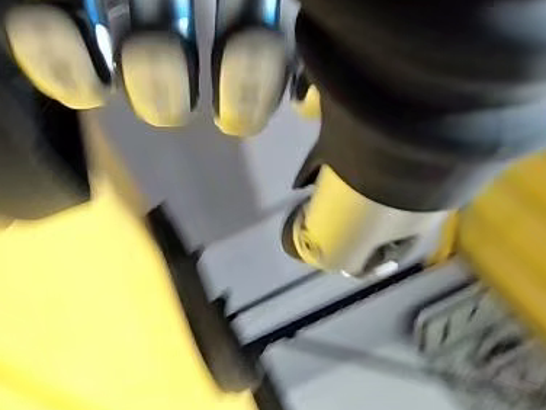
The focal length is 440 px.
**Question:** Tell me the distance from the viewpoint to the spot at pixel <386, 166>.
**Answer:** about 90 mm

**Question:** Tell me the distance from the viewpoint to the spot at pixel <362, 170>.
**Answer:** about 98 mm

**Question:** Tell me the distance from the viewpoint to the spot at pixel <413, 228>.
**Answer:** about 120 mm

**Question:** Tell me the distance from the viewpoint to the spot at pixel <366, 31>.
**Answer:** about 58 mm

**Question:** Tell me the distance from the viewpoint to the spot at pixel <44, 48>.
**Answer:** about 87 mm

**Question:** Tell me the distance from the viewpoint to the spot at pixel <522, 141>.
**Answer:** about 73 mm

